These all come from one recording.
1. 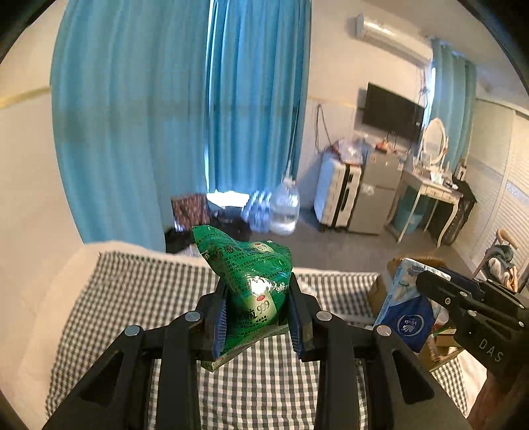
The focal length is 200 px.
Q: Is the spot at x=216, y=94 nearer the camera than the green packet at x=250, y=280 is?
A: no
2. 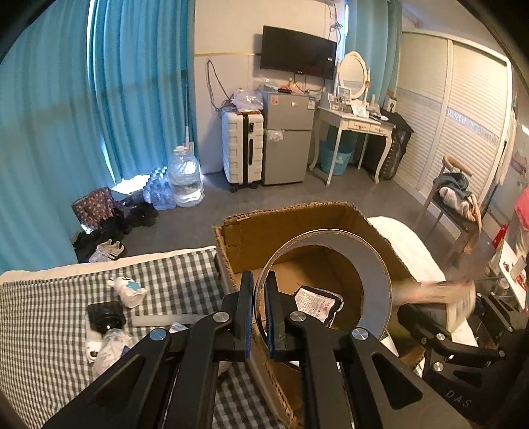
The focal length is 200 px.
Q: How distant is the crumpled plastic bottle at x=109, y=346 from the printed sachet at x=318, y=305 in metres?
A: around 0.34 metres
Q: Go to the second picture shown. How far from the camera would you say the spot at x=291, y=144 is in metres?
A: around 1.52 metres
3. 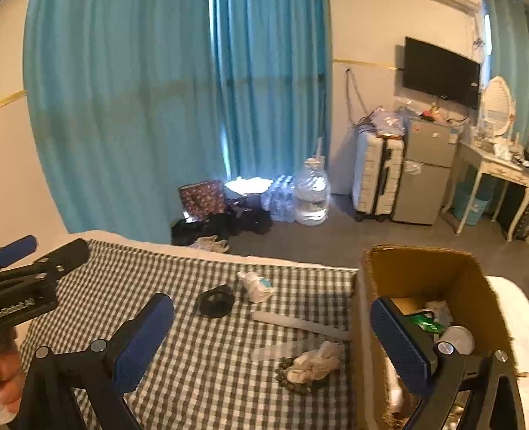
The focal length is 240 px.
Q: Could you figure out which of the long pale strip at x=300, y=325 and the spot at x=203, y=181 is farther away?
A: the spot at x=203, y=181
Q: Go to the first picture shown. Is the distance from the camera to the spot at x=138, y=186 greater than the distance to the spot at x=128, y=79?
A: yes
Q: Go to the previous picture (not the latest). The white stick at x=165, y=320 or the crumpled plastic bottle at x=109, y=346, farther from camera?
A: the white stick
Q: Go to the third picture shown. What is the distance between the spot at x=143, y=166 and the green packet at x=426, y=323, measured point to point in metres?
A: around 1.31 metres
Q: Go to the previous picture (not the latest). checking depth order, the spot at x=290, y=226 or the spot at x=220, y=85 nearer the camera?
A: the spot at x=290, y=226
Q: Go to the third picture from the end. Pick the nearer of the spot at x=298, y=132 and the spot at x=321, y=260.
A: the spot at x=321, y=260
